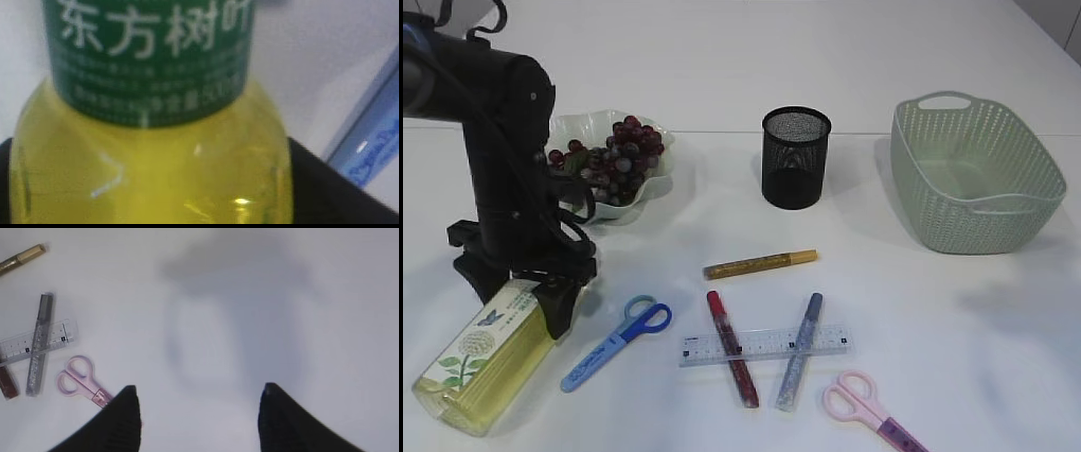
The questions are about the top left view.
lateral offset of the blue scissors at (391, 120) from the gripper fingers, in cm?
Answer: 7.3 right
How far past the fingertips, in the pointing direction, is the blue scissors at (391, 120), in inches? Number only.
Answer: 0.7
